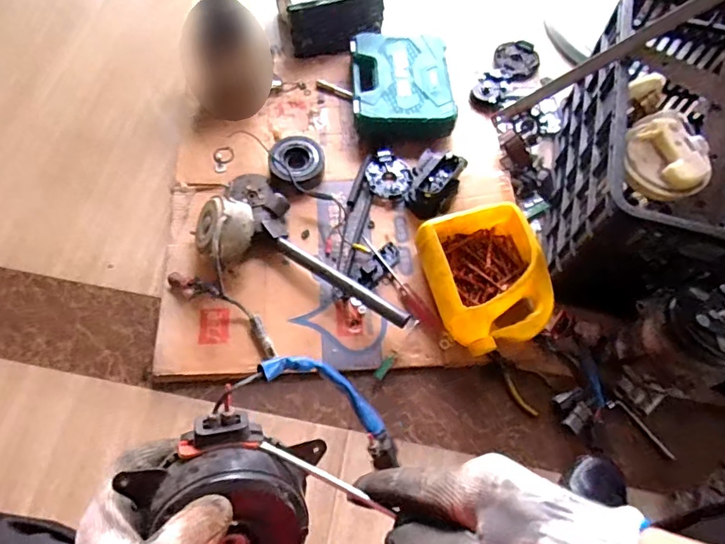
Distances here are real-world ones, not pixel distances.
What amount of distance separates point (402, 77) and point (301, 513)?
88.5 centimetres

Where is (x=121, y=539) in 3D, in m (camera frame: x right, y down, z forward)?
(-0.134, 0.149, 0.276)

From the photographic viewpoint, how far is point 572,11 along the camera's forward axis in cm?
117.9

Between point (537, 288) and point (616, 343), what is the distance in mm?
156

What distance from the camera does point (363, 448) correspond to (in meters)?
0.76

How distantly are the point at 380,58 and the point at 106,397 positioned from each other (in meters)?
0.80

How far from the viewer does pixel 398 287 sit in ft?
2.82

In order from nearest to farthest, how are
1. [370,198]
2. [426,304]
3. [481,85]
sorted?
[426,304], [370,198], [481,85]

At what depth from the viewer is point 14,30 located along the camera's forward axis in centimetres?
121.4

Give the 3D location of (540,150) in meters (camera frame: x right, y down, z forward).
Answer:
(0.373, -0.255, 1.064)

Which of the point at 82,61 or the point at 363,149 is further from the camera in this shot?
the point at 82,61

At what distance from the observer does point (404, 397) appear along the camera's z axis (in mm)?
798

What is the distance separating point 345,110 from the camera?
3.405 feet

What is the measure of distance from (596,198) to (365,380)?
0.44 meters

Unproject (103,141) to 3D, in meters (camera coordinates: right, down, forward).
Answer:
(-0.527, -0.265, 1.009)

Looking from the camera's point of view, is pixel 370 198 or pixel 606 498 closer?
pixel 606 498

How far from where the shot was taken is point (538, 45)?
3.817 feet

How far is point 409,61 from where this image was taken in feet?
3.35

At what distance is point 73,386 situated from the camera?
0.78 m

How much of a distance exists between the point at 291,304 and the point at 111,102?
0.62 m

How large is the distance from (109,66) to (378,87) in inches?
25.01

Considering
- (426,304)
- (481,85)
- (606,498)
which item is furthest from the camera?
(481,85)

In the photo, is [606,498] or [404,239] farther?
[404,239]
